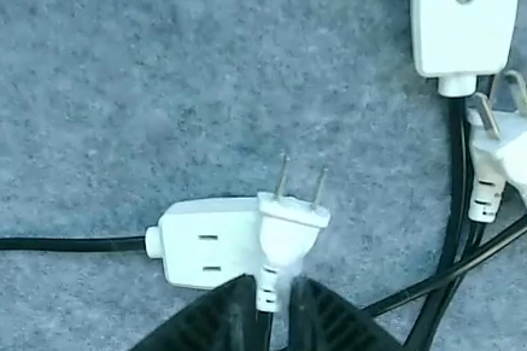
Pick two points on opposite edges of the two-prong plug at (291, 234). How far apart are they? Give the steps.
Actual size ~ 1.8 cm
Endpoints: (259, 234), (317, 234)
Size in pixels = 317 - 259 = 58 px
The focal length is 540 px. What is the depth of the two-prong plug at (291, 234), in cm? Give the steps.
Distance = focal length * actual size / size in pixels = 540 * 1.8 / 58 = 16.8 cm
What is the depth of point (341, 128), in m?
0.193
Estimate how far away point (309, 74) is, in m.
0.188
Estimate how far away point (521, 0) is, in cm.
17.6
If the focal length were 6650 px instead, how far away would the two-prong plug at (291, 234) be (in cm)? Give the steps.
Distance = focal length * actual size / size in pixels = 6650 * 1.8 / 58 = 206.4 cm
